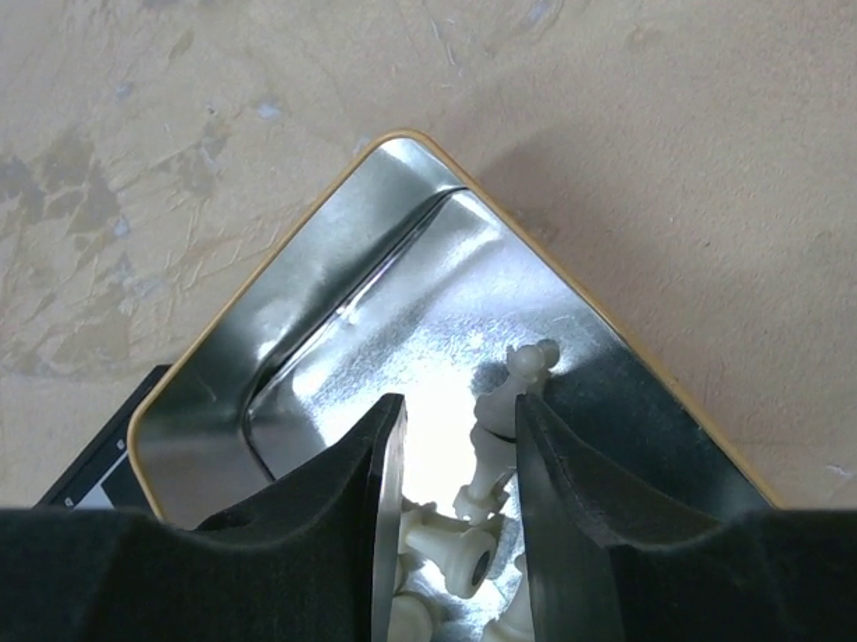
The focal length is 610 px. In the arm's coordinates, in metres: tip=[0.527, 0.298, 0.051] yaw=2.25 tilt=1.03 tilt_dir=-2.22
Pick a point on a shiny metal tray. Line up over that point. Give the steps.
Shiny metal tray: at (408, 282)
Where the gripper would land: (484, 405)
Gap right in the picture ≈ -0.026 m
Gap up in the picture ≈ 0.038 m
Picture right, in the arm's axes = (cos(yaw), sin(yaw)) = (cos(2.25), sin(2.25)) = (-0.628, 0.778)
Picture up, in the arm's axes = (-sin(yaw), cos(yaw)) = (-0.778, -0.628)
Move = gap right * picture right + gap up * picture up = -0.026 * (-0.628, 0.778) + 0.038 * (-0.778, -0.628) = (-0.013, -0.044) m
Goal = tip + move = (0.527, 0.298) + (-0.013, -0.044) = (0.514, 0.254) m
Length of the move = sqrt((-0.013)^2 + (-0.044)^2) = 0.046 m
Lined up before moving (within 0.02 m)? 0.046 >= 0.02, so no
